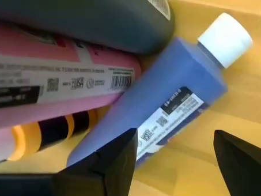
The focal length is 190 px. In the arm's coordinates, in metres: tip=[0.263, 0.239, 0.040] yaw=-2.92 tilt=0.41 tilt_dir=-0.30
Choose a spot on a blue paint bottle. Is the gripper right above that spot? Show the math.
Blue paint bottle: at (164, 115)
Where the gripper would land: (179, 133)
Error right in the image ≈ -0.009 m
Error up in the image ≈ 0.011 m
Image right, in the arm's axes = (cos(yaw), sin(yaw)) = (cos(-2.92), sin(-2.92)) = (-0.976, -0.220)
Image up, in the arm's axes = (-sin(yaw), cos(yaw)) = (0.220, -0.976)
Move = error right × image right + error up × image up = -0.009 × (-0.976, -0.220) + 0.011 × (0.220, -0.976) = (0.011, -0.009) m
New position = tip + move = (0.263, 0.239) + (0.011, -0.009) = (0.274, 0.230) m
Length of the move = √(0.011² + (-0.009)²) = 0.014 m
Lined up (within 0.02 m)? 0.014 < 0.02, so yes
